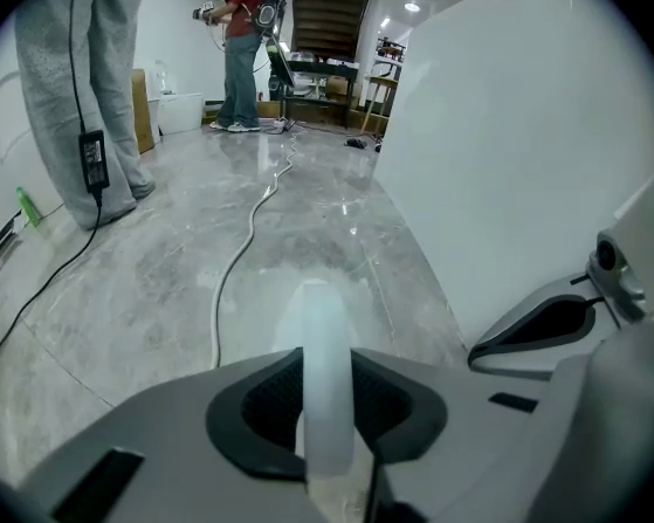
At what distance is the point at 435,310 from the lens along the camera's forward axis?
0.824 ft

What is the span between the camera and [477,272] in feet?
0.706

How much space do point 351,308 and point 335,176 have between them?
1.643 feet

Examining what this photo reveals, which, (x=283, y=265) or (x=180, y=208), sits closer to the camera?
(x=283, y=265)

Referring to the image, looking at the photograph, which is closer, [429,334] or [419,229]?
[429,334]

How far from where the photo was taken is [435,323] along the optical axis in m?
0.234

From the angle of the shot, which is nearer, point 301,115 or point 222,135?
point 222,135

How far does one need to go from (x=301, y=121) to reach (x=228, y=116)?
1409 mm

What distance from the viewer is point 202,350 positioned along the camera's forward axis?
159mm

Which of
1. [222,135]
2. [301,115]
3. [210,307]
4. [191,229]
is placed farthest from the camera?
[301,115]

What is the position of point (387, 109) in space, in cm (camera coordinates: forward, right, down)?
(224.6, 98.6, -242.0)

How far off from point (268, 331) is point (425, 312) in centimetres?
22.4

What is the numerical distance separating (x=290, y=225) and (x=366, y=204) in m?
0.231

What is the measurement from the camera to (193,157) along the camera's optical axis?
620mm

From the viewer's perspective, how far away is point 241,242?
0.286m

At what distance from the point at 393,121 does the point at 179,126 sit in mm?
2294

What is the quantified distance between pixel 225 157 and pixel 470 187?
0.837m

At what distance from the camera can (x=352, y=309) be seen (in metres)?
0.232

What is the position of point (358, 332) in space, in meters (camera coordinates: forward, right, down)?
(0.210, 0.040, 0.089)

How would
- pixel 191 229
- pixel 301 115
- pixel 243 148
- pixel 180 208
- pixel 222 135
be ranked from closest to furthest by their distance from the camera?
pixel 191 229, pixel 180 208, pixel 243 148, pixel 222 135, pixel 301 115

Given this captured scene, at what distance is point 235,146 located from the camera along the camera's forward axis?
0.763 metres

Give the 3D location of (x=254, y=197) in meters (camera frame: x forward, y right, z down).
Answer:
(0.404, -0.178, -0.160)

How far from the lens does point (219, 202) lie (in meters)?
0.367
